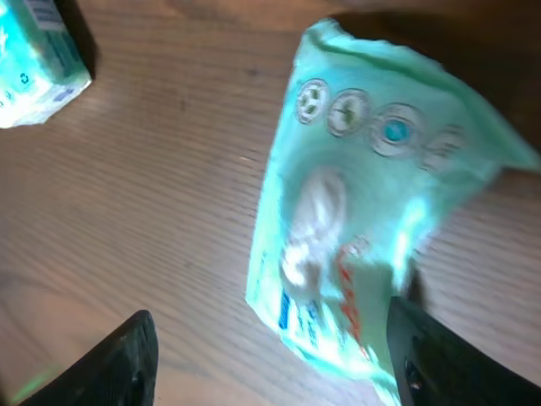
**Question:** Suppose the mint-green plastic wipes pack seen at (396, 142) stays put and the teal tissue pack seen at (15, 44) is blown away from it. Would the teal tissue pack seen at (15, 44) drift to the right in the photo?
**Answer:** No

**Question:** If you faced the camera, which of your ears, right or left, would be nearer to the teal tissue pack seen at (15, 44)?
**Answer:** Right

